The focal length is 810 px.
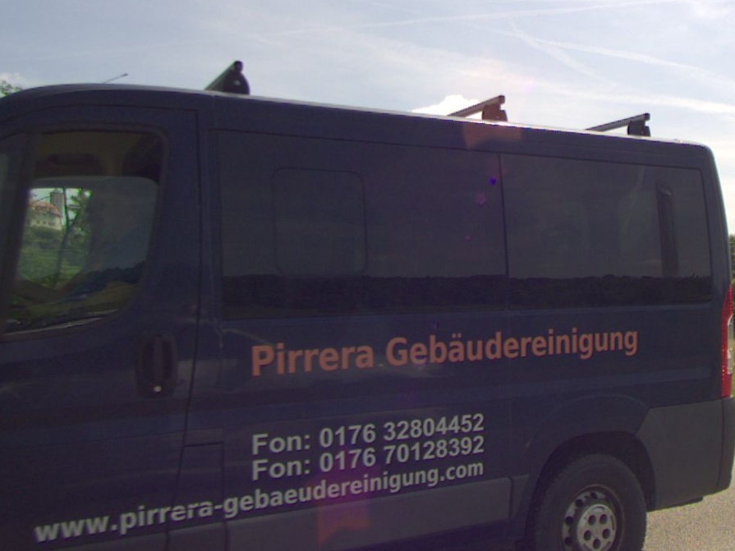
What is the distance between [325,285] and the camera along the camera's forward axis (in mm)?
3975

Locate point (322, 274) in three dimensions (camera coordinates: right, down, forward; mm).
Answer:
(-216, -5, 4051)

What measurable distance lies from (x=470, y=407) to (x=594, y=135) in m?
2.00

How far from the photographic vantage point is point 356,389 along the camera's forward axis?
3.12m

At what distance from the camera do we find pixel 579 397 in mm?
3655

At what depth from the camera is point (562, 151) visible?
12.0ft

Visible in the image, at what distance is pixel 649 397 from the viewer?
12.5 feet

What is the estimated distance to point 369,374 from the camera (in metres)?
3.22

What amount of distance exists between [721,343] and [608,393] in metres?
0.80

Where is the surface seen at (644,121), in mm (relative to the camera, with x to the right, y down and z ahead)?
(1461, -784, 4143)

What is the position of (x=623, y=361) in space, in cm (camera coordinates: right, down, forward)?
(122, 39, 375)

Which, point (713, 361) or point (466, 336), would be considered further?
point (713, 361)

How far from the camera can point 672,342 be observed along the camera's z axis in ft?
12.8

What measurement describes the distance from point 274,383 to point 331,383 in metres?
0.22

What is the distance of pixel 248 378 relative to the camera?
3.00m

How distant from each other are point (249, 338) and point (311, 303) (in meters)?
0.53

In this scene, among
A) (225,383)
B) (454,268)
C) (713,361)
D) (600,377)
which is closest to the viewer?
(225,383)

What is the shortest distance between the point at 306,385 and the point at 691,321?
2.01 meters

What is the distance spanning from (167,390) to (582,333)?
1.85 metres

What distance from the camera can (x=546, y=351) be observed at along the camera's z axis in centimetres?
352

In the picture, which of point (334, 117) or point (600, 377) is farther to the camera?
point (600, 377)

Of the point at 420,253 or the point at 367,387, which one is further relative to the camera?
the point at 420,253

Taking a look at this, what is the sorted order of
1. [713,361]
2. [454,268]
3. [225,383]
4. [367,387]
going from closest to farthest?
[225,383] → [367,387] → [454,268] → [713,361]
